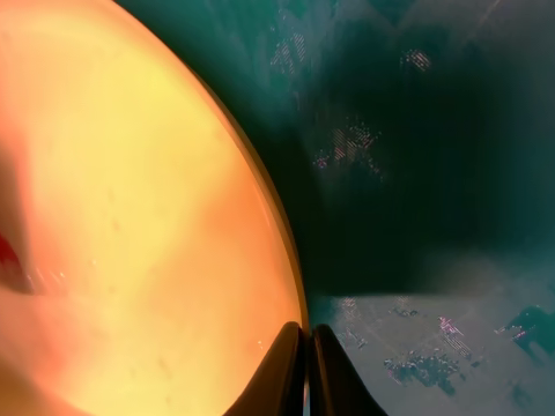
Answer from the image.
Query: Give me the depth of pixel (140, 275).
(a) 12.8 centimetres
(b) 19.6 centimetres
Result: a
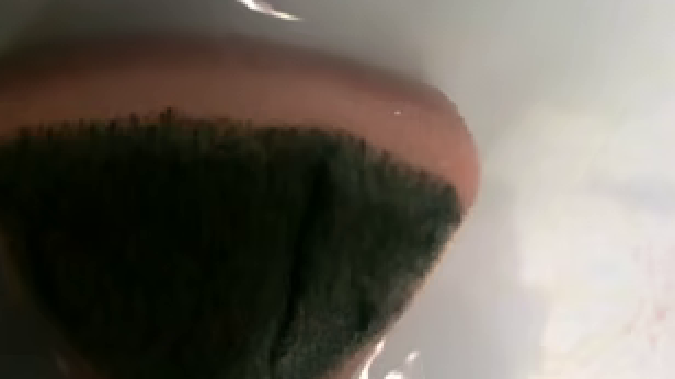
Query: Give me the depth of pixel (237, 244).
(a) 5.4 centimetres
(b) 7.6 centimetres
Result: b
